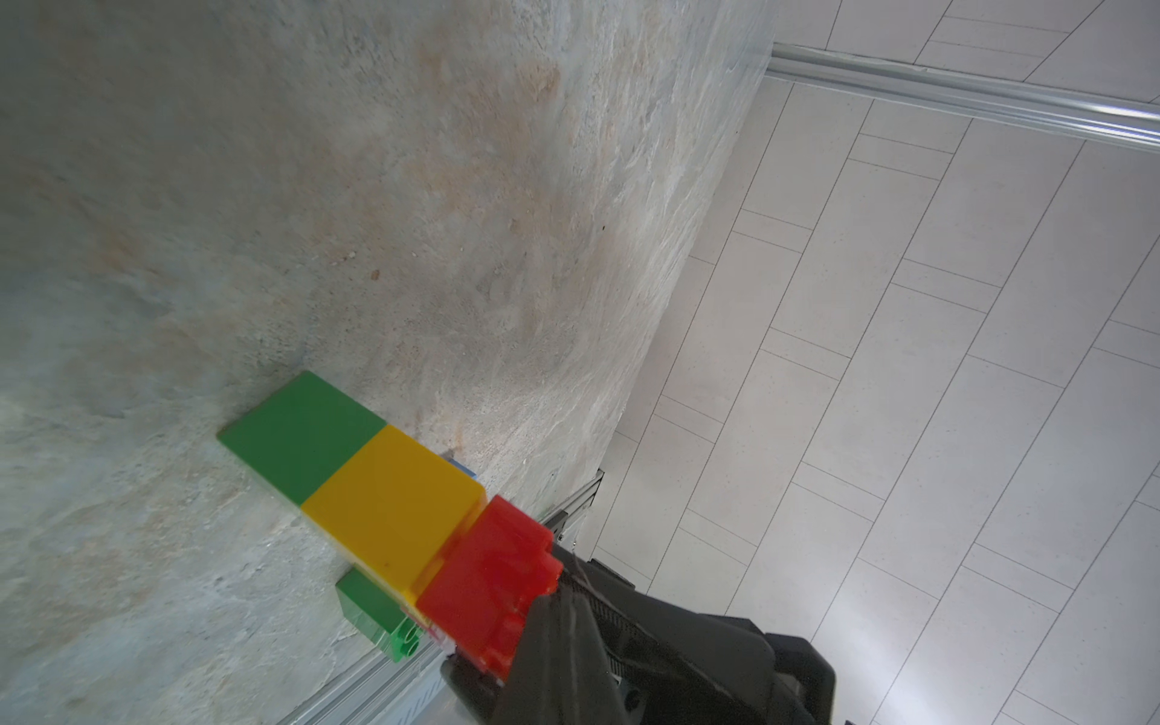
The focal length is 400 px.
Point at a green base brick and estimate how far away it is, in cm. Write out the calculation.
Pixel: (372, 610)
Edges: (339, 581), (414, 651)
Apparent size = sqrt((414 - 339)**2 + (651 - 581)**2) = 103 px
Real size ~ 4.8 cm
Depth = focal length * real size / apparent size = 400 * 4.8 / 103 = 18.6 cm
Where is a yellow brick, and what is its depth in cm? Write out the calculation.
Pixel: (396, 504)
Edges: (340, 467), (449, 547)
Apparent size = sqrt((449 - 340)**2 + (547 - 467)**2) = 135 px
Real size ~ 3.7 cm
Depth = focal length * real size / apparent size = 400 * 3.7 / 135 = 11.0 cm
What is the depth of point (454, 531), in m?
0.108
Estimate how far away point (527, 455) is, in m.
0.360
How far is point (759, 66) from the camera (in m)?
0.576
